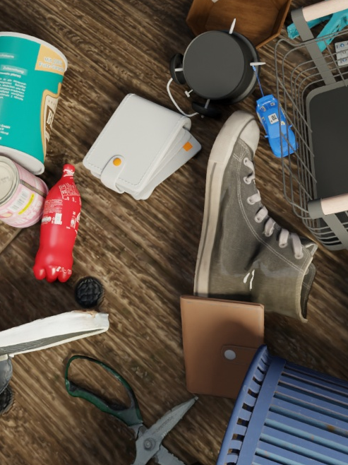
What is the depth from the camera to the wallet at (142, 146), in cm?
77.6
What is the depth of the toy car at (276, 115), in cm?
74.6
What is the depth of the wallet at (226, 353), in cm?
66.1
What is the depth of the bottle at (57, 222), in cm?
76.4
